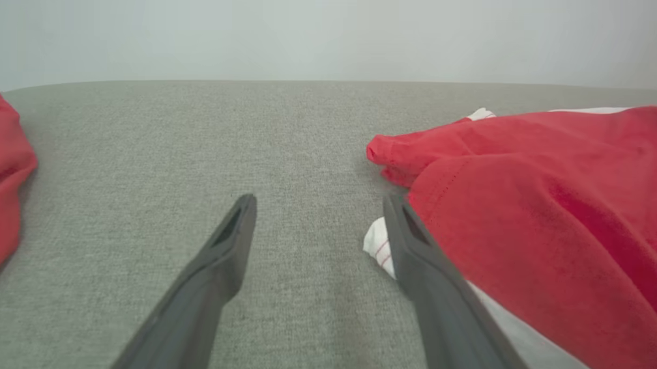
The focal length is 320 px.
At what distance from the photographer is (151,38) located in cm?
46.3

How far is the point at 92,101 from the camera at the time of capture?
299 millimetres

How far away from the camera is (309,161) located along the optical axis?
0.743ft

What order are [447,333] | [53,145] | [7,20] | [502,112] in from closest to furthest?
[447,333]
[53,145]
[502,112]
[7,20]

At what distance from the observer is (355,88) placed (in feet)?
1.13

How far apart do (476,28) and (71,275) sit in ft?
2.00

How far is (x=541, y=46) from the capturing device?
55.4 centimetres

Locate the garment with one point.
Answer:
(569, 220)

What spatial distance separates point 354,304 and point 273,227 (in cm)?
6.3

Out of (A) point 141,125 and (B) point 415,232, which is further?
(A) point 141,125

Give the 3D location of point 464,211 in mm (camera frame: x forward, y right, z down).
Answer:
(145, 63, 12)

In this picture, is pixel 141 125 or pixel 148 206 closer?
pixel 148 206

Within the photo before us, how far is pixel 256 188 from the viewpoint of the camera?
0.20 m

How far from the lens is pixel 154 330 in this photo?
0.06 metres

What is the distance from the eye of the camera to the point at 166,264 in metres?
0.16

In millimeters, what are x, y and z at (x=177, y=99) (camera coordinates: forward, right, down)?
(302, -147, -83)

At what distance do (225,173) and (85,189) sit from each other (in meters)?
0.09

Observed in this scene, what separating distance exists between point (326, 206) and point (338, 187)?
19 millimetres
